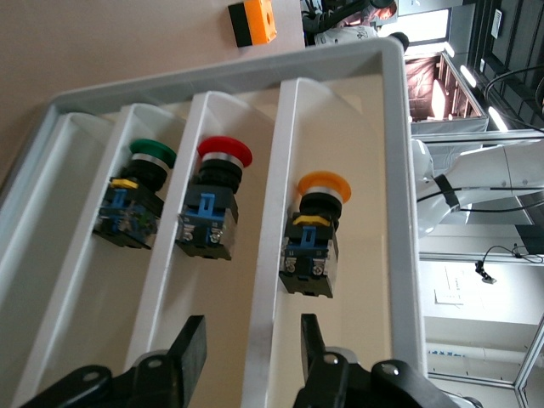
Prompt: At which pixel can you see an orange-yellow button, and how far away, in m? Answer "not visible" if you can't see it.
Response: (316,228), 0.19m

